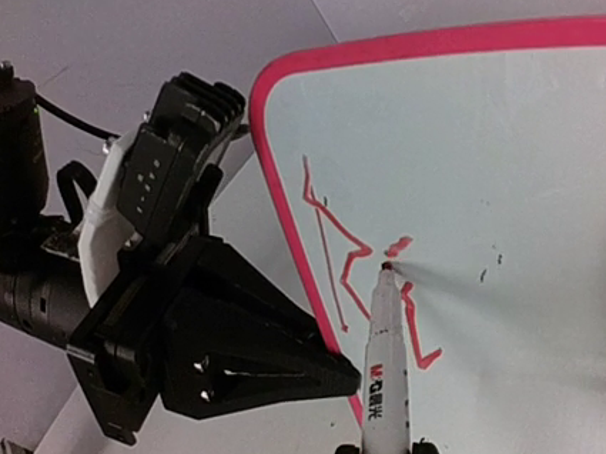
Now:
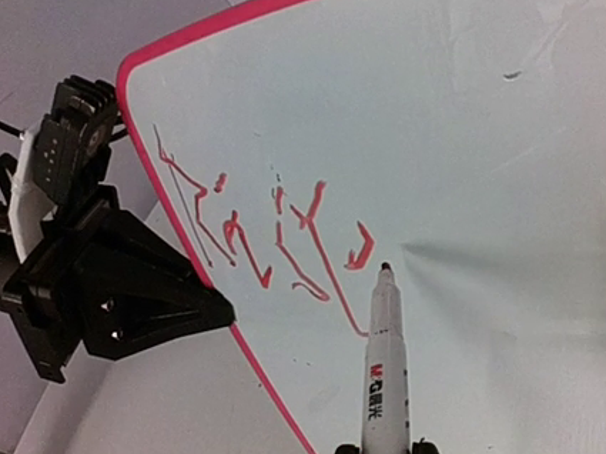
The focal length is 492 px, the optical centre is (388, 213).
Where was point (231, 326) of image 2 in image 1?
[352, 395]
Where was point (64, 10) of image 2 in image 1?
out of view
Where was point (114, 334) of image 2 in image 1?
[204, 394]
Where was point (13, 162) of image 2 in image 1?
[87, 176]
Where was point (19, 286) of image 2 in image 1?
[91, 341]
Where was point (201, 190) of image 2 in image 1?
[360, 248]
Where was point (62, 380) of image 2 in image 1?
[133, 442]
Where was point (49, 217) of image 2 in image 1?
[127, 246]
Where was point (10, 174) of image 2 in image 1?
[82, 192]
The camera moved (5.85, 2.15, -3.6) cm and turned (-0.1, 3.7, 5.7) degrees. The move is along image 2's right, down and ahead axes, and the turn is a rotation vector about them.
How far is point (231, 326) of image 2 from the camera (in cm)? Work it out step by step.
In image 1: (352, 395)
Lens distortion: too large to triangulate
Depth by eye ≈ 24.0 cm
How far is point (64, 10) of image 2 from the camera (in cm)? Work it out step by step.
In image 1: out of view, so can't triangulate
Depth by eye ≈ 49.4 cm
